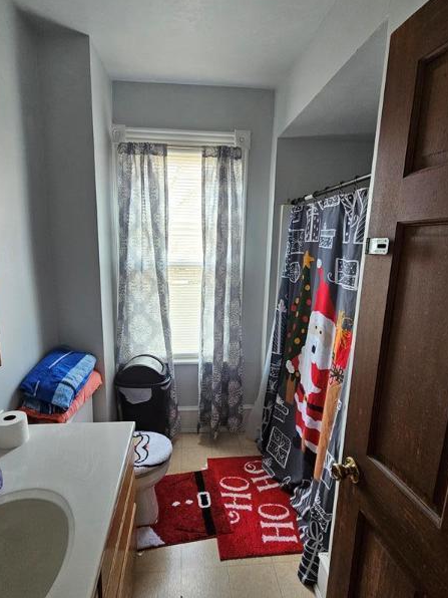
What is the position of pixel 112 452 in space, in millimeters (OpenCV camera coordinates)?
(-409, 561, 1103)

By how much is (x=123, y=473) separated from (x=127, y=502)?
0.20 meters

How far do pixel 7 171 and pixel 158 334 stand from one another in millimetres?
1417

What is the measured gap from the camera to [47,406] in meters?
1.43

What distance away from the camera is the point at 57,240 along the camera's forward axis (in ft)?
5.92

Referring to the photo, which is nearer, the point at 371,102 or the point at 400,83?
the point at 400,83

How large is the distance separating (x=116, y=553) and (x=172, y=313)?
1.72m

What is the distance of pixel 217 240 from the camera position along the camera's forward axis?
2.34m

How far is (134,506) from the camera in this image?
1.33 metres

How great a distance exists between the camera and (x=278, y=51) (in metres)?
1.82

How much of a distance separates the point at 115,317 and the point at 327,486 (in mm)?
1745

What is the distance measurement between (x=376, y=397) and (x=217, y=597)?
1298 millimetres

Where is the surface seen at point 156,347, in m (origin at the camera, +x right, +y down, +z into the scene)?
(-0.54, 0.39, 2.43)

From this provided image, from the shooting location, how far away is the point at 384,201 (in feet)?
2.82

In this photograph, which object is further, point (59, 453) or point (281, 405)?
point (281, 405)

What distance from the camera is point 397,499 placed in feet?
2.47

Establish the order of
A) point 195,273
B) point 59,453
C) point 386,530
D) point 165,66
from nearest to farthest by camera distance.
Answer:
1. point 386,530
2. point 59,453
3. point 165,66
4. point 195,273

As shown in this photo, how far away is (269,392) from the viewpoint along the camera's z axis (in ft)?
7.66

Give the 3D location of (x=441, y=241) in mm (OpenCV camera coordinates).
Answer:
(457, -120, 678)

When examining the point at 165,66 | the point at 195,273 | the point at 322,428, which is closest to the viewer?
the point at 322,428

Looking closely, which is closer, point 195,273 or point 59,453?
point 59,453

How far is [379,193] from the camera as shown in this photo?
88cm

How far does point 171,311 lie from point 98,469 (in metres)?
1.58
